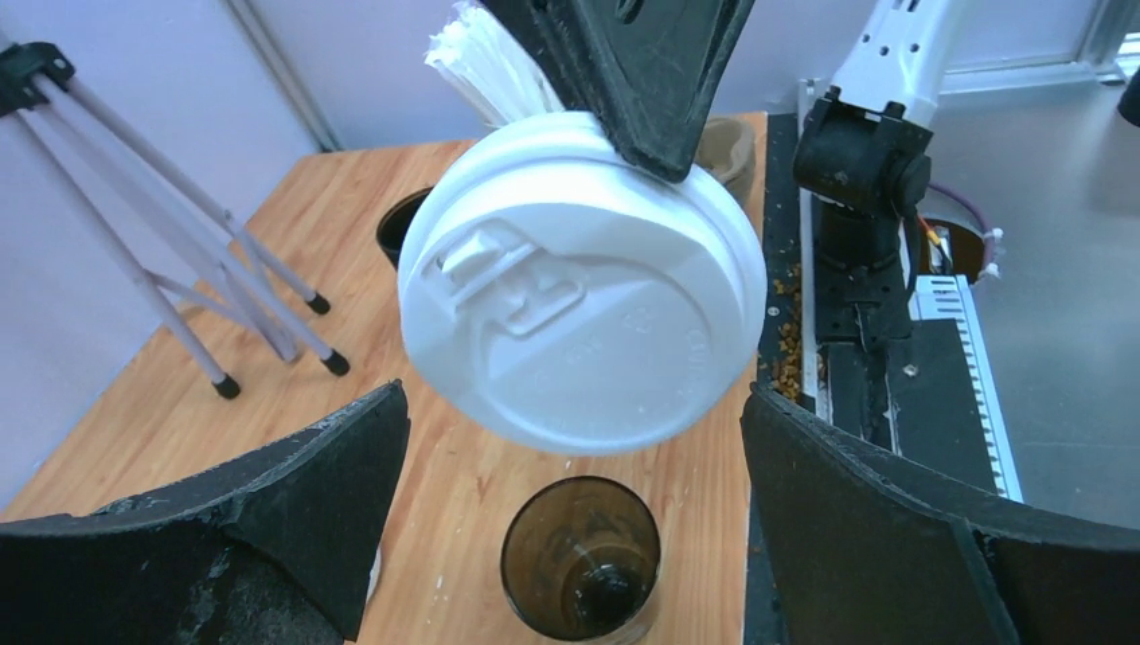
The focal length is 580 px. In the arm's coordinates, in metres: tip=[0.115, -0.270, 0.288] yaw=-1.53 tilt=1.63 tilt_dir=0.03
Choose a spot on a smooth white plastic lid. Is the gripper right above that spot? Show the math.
Smooth white plastic lid: pixel (584, 278)
Spot straight below the gripper: (575, 396)
Error right in the picture ≈ 0.013 m
Error up in the picture ≈ 0.000 m
Picture right, in the arm's axes = (cos(yaw), sin(yaw)) = (cos(-1.53), sin(-1.53)) = (0.041, -0.999)
Picture up, in the arm's axes = (-sin(yaw), cos(yaw)) = (0.999, 0.041)
Move = error right · picture right + error up · picture up = 0.013 · (0.041, -0.999) + 0.000 · (0.999, 0.041) = (0.001, -0.013) m
Goal = tip + move = (0.115, -0.270) + (0.001, -0.013) = (0.116, -0.283) m
Distance to move = √(0.001² + (-0.013)²) = 0.013 m
Lined up (within 0.02 m)? 0.013 < 0.02, so yes
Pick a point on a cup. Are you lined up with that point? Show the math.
Cup: pixel (580, 565)
Spot straight below the gripper: (575, 396)
Error right in the picture ≈ -0.070 m
Error up in the picture ≈ 0.058 m (measured in the arm's xy plane; from this camera angle, the point appears below the landing spot)
Picture right, in the arm's axes = (cos(yaw), sin(yaw)) = (cos(-1.53), sin(-1.53)) = (0.041, -0.999)
Picture up, in the arm's axes = (-sin(yaw), cos(yaw)) = (0.999, 0.041)
Move = error right · picture right + error up · picture up = -0.070 · (0.041, -0.999) + 0.058 · (0.999, 0.041) = (0.055, 0.072) m
Goal = tip + move = (0.115, -0.270) + (0.055, 0.072) = (0.170, -0.198) m
Distance to move = √(0.055² + 0.072²) = 0.091 m
Lined up (within 0.02 m)? 0.091 ≥ 0.02, so no
